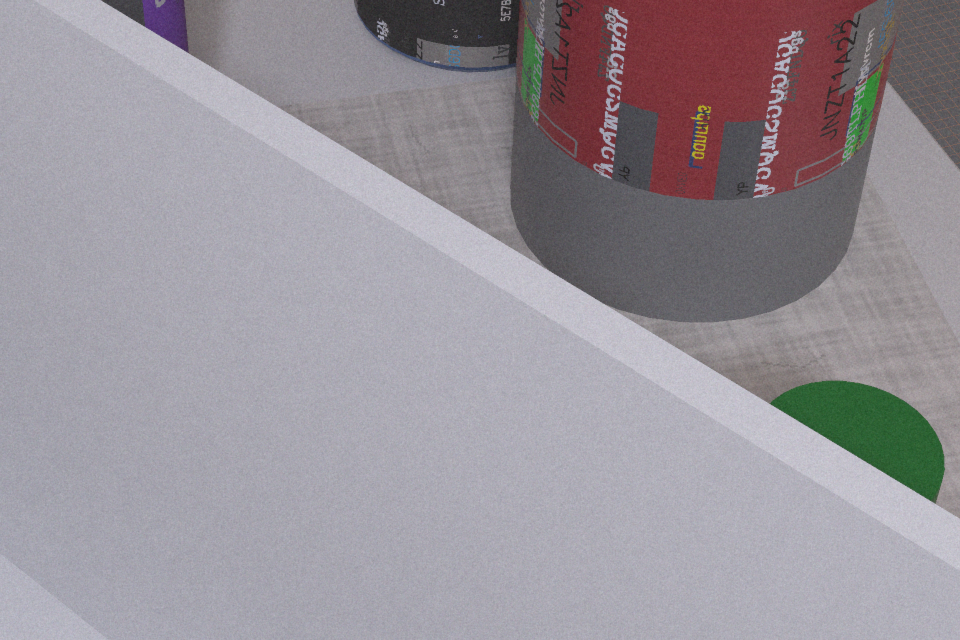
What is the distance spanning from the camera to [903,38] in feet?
5.769

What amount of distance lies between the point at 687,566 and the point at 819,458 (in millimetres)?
32

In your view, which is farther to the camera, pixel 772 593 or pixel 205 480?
pixel 205 480

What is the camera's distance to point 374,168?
0.928 ft

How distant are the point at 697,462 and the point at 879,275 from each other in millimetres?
267

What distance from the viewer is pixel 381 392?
302 mm

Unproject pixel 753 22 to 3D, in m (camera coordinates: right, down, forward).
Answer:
(0.057, -0.062, 0.438)

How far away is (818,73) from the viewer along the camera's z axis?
1.487 ft

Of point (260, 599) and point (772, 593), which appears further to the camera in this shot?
point (260, 599)

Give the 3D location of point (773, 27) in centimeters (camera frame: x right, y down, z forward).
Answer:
(6.2, -6.2, 43.9)

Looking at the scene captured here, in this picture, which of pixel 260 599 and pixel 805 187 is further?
pixel 805 187

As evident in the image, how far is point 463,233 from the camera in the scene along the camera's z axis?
0.274m

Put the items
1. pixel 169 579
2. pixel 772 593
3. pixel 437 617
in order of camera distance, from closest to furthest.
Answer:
pixel 772 593 → pixel 437 617 → pixel 169 579

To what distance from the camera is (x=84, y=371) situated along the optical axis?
365mm

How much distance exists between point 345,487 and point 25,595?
0.138 metres

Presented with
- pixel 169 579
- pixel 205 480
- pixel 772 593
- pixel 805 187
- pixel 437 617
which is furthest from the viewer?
pixel 805 187

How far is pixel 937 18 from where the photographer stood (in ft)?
5.837

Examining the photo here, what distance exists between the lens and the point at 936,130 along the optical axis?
5.499 feet

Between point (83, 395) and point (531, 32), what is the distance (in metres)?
0.156

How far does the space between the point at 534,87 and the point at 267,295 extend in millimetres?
188

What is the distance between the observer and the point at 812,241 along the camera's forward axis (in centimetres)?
49.6

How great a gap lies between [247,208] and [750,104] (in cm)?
18.3

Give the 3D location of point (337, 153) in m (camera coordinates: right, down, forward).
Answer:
(-0.019, -0.023, 0.285)
